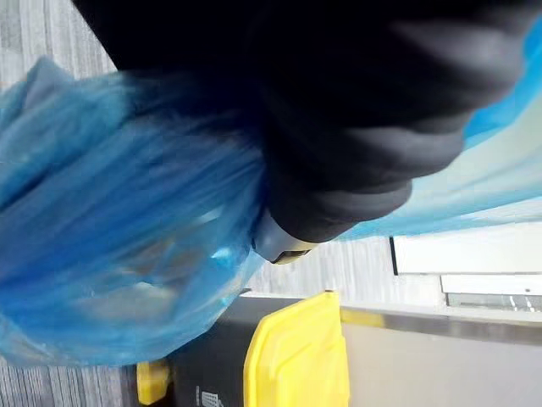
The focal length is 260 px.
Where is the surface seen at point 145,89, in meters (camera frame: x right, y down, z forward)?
(-0.034, -0.031, 0.065)

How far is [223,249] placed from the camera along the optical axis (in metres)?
0.097

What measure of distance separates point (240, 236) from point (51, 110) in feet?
0.215

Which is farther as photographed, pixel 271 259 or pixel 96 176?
pixel 271 259

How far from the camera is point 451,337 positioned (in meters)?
0.513

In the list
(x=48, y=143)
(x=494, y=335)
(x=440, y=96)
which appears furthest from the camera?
(x=494, y=335)

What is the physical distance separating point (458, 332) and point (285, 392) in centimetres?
37.2

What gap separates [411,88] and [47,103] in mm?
87

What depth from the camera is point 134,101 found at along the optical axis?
0.066 m

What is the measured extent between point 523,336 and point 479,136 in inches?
23.01

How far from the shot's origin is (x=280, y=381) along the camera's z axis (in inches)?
14.21

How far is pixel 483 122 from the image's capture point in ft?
0.212

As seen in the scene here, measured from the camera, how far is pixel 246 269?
9.9 centimetres

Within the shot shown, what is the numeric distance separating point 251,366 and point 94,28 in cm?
37.5

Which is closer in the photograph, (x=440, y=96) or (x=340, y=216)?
(x=440, y=96)

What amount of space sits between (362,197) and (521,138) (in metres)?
0.049

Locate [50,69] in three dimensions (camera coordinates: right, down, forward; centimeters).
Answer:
(-7.3, -4.6, 8.1)

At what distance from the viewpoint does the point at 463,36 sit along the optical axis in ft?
0.130

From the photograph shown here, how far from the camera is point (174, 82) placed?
6.5cm

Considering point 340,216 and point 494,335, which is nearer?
point 340,216

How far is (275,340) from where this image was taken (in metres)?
0.367

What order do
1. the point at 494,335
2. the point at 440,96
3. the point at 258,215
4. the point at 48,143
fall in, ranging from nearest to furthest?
the point at 440,96 → the point at 48,143 → the point at 258,215 → the point at 494,335

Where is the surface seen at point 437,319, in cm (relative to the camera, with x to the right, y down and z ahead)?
(32.7, 21.9, 52.5)
